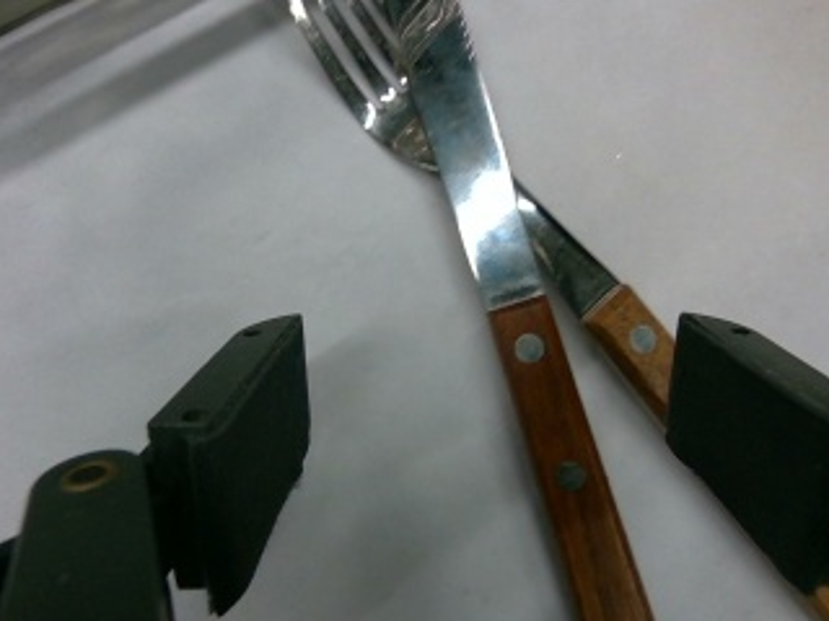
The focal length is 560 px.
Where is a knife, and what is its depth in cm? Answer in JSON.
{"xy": [436, 47], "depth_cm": 12.4}
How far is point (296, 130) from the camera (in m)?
0.12
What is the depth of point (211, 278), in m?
0.12
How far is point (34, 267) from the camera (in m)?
0.11
